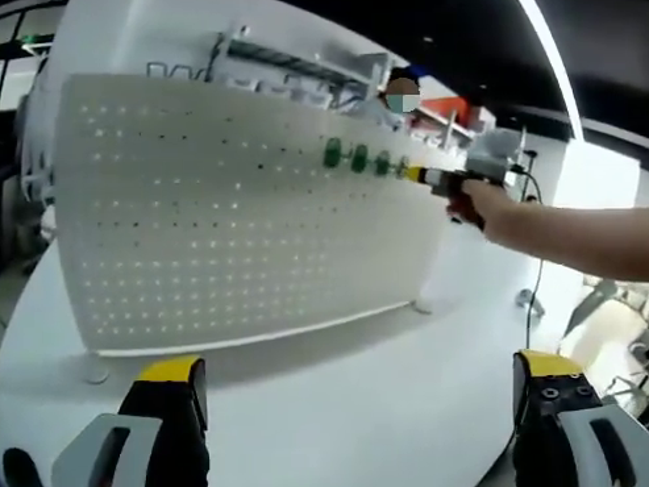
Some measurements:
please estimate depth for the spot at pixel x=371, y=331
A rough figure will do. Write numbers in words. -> Five hundred thirty-four millimetres
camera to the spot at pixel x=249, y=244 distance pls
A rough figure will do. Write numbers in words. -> Three hundred seventy-two millimetres
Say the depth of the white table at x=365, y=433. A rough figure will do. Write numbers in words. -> Three hundred two millimetres
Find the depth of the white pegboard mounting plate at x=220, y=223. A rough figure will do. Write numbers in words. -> Three hundred thirty-eight millimetres
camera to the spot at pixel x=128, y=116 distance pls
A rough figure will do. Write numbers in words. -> Two hundred twenty-four millimetres
